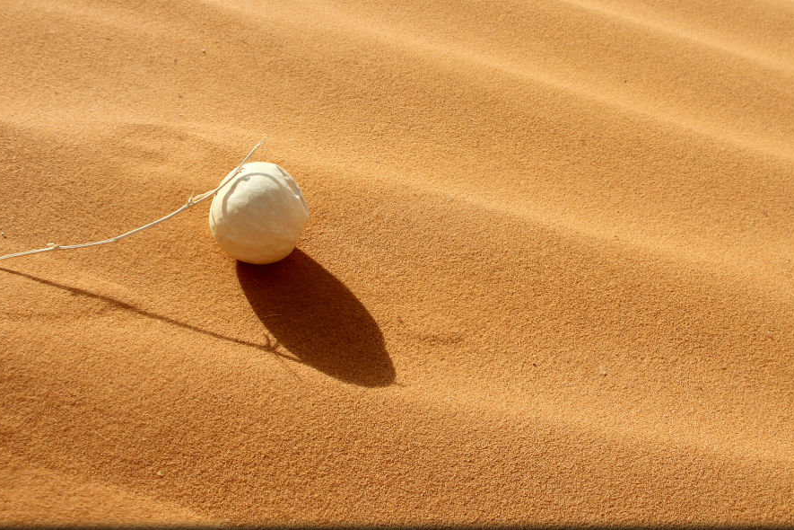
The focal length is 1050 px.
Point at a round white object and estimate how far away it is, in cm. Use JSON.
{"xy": [258, 214], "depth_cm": 77.7}
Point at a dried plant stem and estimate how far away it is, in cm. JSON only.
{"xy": [152, 223], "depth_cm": 82.5}
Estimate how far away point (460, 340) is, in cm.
79.9
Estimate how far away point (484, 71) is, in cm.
104.2
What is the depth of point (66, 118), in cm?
92.6
